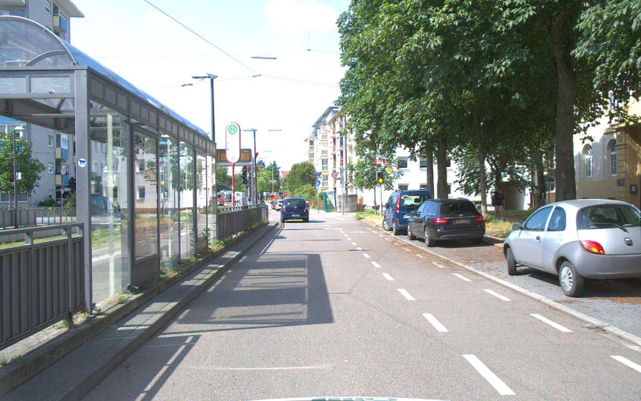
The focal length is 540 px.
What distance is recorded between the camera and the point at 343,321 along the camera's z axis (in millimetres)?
6849

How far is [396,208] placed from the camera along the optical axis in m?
22.3

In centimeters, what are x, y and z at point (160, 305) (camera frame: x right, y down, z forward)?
(-215, 135, 704)

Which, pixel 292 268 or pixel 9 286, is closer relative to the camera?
pixel 9 286

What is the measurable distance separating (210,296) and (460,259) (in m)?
7.35

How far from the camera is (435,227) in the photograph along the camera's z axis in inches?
658

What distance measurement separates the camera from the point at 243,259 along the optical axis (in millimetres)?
13645

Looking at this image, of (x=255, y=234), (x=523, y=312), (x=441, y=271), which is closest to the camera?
(x=523, y=312)

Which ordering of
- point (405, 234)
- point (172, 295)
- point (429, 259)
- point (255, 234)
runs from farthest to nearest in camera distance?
point (405, 234), point (255, 234), point (429, 259), point (172, 295)

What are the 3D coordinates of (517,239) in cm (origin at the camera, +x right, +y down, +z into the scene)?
(375, 79, 1053)

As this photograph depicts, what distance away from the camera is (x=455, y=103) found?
17.9 m

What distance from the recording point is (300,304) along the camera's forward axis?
7.85 meters

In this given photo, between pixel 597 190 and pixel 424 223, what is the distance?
26.3 meters

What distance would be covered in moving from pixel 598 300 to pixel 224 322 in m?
5.44

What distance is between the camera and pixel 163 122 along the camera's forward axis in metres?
8.71

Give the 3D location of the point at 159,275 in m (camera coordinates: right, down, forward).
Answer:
(-2.54, 1.13, 8.23)

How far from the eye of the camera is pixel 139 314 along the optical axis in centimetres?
649

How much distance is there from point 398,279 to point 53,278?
676 centimetres

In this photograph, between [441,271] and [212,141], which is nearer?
[441,271]

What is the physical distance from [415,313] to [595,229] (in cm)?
326

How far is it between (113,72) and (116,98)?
1141 mm

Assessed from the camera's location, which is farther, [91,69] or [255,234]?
[255,234]

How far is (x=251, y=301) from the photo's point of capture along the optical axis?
8091mm
